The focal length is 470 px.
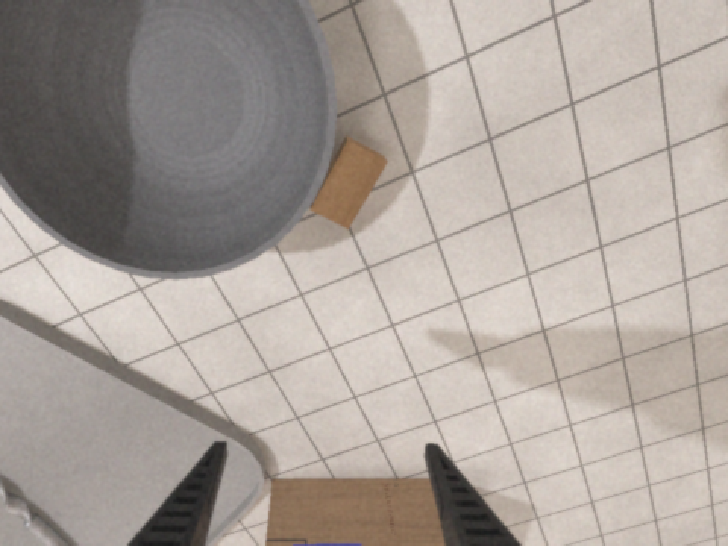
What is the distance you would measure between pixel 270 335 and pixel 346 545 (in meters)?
0.126

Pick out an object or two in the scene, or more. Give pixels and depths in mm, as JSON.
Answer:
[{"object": "tray", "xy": [23, 429], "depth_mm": 265}, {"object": "bowl", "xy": [150, 123], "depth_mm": 199}, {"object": "block", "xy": [348, 182], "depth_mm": 210}]

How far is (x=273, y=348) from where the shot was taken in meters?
0.259

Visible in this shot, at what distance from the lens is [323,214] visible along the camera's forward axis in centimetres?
21.5

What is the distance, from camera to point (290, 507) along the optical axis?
0.930 feet

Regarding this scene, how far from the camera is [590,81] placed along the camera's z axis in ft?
0.706

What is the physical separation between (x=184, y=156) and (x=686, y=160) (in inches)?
9.21

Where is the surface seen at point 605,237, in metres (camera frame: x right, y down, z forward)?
(0.121, -0.018, 0.249)

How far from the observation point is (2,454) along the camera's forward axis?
27.1 centimetres

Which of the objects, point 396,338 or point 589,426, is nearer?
point 396,338

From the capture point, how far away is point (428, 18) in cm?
19.8

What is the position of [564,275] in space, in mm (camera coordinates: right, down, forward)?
(104, 1, 256)

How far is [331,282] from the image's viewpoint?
0.805 feet

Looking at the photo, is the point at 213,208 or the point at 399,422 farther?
the point at 399,422

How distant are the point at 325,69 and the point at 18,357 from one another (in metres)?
0.229

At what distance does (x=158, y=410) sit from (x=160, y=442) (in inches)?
0.99

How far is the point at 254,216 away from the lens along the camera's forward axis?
196 millimetres

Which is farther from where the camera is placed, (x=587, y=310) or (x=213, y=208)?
(x=587, y=310)
